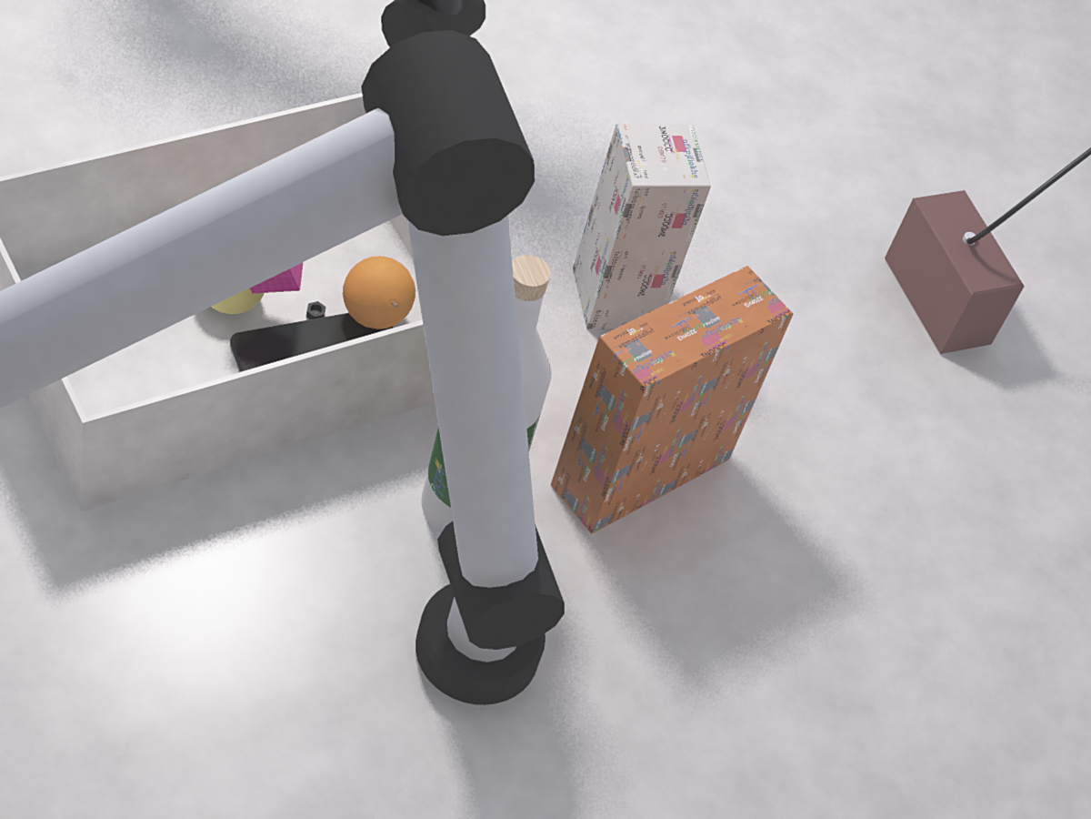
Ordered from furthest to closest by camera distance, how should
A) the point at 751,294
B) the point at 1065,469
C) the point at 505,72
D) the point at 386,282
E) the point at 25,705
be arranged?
the point at 505,72 → the point at 1065,469 → the point at 386,282 → the point at 751,294 → the point at 25,705

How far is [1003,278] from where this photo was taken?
1.882 m

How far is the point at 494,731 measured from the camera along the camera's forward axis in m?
1.598

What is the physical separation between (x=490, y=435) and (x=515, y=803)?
36.5 cm

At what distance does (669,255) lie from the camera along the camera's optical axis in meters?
1.802

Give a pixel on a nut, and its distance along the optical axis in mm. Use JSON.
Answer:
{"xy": [317, 308], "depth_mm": 1815}

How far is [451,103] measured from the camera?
1.091 metres

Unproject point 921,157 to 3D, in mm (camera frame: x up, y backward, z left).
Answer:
(258, -2095, -386)

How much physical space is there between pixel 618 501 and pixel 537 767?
0.247 m

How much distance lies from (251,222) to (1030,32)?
4.526 feet

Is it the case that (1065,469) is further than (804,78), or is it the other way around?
(804,78)

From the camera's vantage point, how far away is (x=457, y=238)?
116.2cm

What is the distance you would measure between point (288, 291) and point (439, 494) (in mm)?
274

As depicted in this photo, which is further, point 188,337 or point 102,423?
point 188,337

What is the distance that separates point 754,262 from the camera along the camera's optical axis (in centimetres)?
196.0

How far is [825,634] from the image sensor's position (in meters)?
1.713

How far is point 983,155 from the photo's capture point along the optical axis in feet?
6.941

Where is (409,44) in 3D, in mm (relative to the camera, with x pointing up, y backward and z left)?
(200, -1118, 74)
